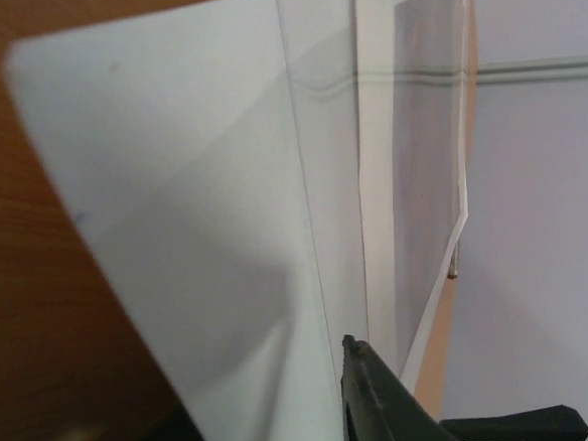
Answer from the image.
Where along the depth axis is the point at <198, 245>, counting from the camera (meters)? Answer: It's 0.081 m away.
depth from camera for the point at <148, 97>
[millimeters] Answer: 68 mm from the camera.
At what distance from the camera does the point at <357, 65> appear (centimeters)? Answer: 14.8 cm from the camera.
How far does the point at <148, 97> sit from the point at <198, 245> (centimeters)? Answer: Best guess: 3.0 cm.
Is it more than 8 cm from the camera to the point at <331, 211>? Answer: yes
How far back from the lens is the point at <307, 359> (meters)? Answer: I'd say 0.127 m.
